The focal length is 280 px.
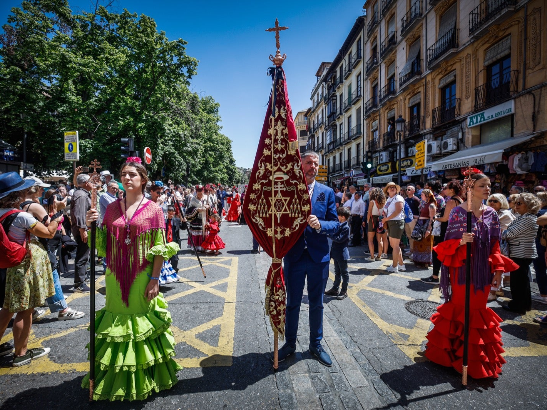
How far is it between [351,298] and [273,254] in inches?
110

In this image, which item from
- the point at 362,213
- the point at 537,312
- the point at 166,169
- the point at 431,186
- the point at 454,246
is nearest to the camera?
the point at 454,246

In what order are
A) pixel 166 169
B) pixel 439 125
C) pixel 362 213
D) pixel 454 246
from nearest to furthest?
pixel 454 246
pixel 362 213
pixel 439 125
pixel 166 169

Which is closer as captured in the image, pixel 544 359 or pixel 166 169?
pixel 544 359

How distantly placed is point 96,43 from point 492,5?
22674 millimetres

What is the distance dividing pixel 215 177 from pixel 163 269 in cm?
3490

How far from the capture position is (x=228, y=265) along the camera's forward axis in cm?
733

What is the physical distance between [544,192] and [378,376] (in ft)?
15.7

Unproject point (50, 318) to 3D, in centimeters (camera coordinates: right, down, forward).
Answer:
(-329, 167, 402)

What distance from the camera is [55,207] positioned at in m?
3.17

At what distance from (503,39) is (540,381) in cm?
1512

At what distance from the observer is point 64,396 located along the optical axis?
2.44 metres

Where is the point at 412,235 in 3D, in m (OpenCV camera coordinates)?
(3.55, 0.78, 7.33)

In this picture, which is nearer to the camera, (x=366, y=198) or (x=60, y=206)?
(x=60, y=206)

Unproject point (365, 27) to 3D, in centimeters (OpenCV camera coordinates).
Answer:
(901, -1738, 2780)

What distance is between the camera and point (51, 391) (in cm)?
250

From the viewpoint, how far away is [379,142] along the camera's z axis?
80.6 feet

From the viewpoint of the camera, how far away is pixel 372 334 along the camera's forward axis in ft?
12.2

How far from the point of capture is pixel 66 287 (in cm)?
531

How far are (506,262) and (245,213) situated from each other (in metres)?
2.98

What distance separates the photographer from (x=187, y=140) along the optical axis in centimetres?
2169

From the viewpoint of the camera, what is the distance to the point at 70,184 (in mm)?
17656

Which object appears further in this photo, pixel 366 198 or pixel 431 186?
pixel 366 198
